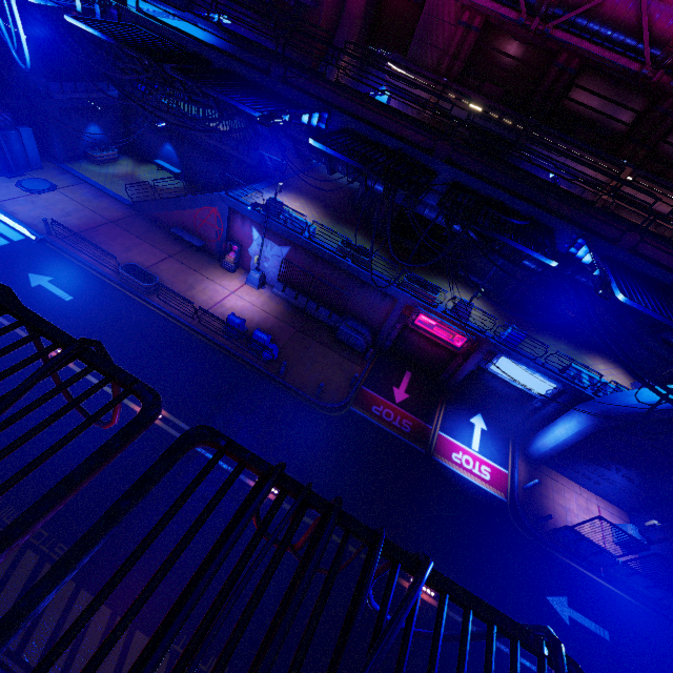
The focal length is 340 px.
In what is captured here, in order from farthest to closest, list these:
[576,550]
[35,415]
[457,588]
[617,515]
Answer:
[617,515] > [576,550] > [35,415] > [457,588]

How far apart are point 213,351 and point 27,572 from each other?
10.7 m

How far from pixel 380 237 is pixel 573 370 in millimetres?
14517

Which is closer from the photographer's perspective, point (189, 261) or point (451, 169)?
point (451, 169)

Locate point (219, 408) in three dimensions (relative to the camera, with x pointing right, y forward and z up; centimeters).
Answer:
(-568, 1630, -349)

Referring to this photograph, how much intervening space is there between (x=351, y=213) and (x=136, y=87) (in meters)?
19.9

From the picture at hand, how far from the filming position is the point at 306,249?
20.7m

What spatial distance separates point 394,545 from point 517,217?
9206mm

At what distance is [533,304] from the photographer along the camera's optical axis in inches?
902

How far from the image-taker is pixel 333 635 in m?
11.8

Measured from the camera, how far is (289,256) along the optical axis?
21.5 m

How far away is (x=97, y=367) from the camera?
7.95ft

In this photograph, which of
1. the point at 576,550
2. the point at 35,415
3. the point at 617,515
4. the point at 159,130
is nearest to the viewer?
the point at 35,415

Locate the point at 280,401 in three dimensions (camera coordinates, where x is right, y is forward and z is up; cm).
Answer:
(-294, 1761, -338)

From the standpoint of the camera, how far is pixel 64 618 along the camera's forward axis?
1016 cm

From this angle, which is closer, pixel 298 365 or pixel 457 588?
pixel 457 588

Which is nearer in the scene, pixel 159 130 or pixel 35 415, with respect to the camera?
pixel 35 415

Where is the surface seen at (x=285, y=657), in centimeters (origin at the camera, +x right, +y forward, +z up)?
(-167, 1105, -1055)

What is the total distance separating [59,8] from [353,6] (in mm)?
21865

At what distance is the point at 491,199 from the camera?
8766 mm

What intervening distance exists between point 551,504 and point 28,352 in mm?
27054

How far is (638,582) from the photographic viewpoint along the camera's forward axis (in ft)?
52.1

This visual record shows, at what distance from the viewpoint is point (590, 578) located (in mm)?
16109
